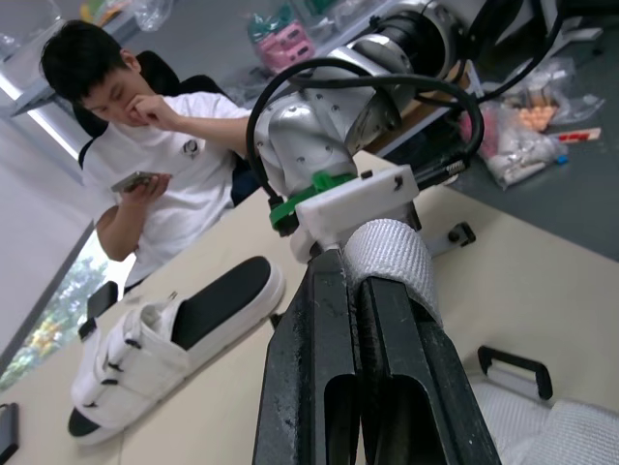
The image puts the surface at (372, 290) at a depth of 7.1cm.
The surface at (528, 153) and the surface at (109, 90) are 135.6cm apart.
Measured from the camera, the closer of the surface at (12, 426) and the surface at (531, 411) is the surface at (531, 411).
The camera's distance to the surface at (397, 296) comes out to 7.0cm.
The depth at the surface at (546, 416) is 17.5cm.
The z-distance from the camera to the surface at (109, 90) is 89.4cm.
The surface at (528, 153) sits 137.2cm from the camera.
